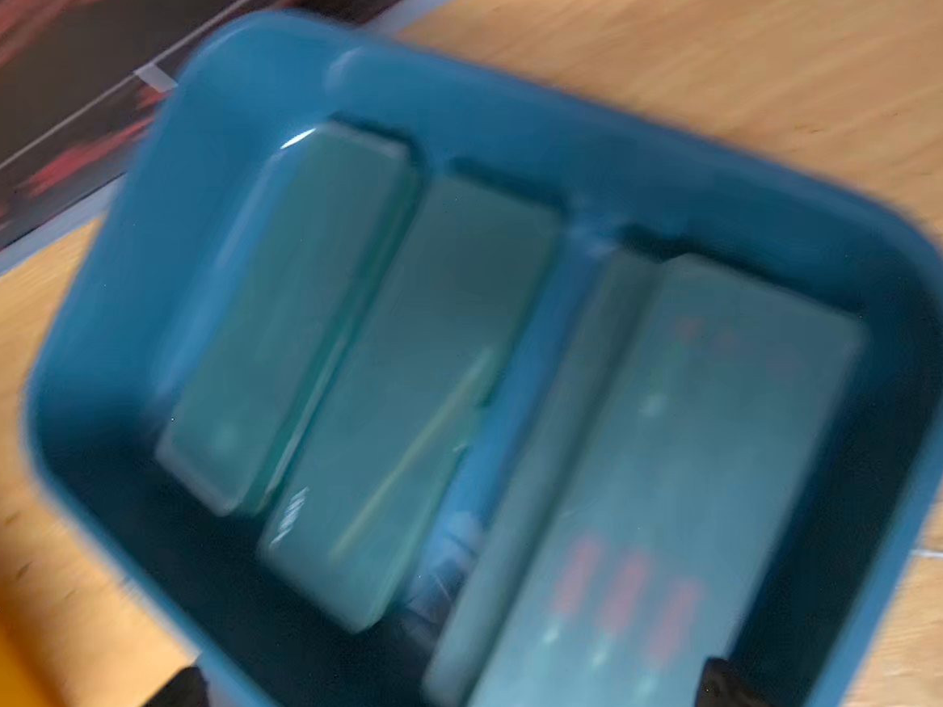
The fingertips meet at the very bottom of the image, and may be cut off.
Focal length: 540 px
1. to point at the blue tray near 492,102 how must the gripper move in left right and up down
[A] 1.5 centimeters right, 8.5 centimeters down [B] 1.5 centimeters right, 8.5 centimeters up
B
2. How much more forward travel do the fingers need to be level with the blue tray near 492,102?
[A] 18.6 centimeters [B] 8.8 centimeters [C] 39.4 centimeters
A
